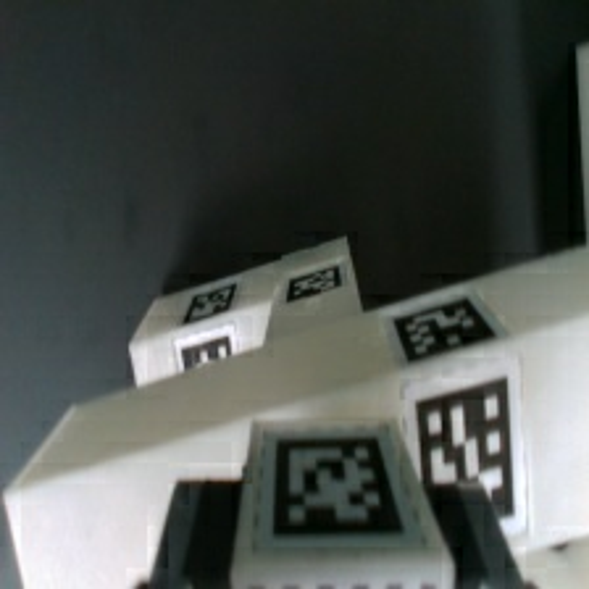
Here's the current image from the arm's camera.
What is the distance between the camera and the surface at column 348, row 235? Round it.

0.19 meters

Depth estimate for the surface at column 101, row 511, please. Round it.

0.10 meters

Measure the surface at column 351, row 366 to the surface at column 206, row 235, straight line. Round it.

0.11 meters

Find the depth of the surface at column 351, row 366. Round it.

0.10 meters

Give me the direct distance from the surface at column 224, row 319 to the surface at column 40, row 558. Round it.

0.07 meters

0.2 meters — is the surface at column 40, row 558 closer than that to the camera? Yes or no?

yes

